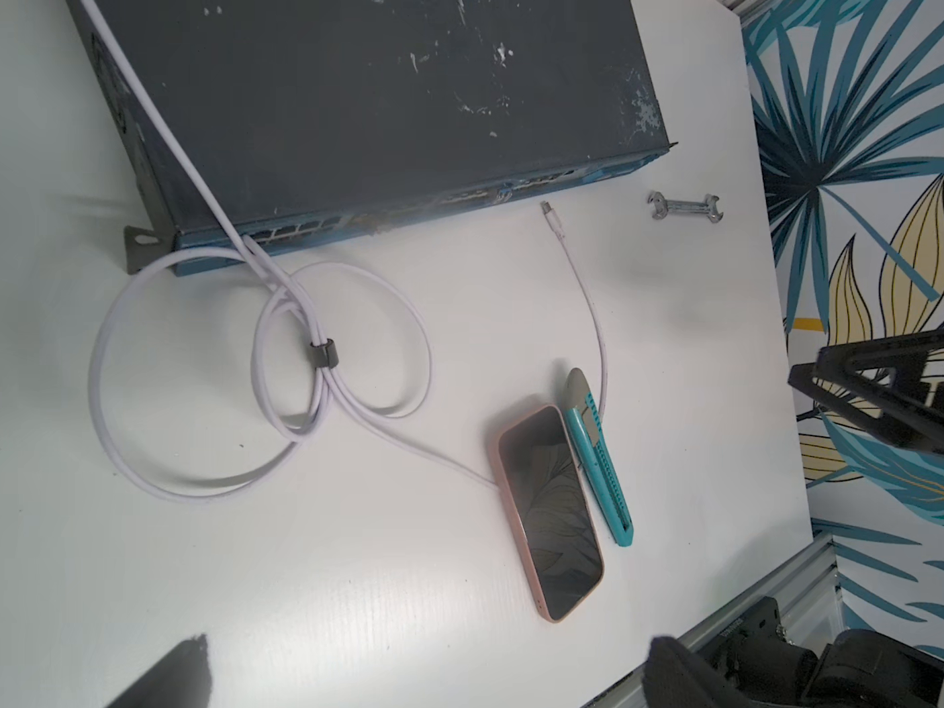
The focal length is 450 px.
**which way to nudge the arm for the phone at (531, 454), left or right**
right

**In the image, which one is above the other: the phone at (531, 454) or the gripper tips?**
the phone at (531, 454)

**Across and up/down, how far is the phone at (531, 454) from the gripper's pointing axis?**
right by 8.1 centimeters, down by 10.2 centimeters

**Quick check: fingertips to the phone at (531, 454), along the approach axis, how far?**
22.8 centimeters

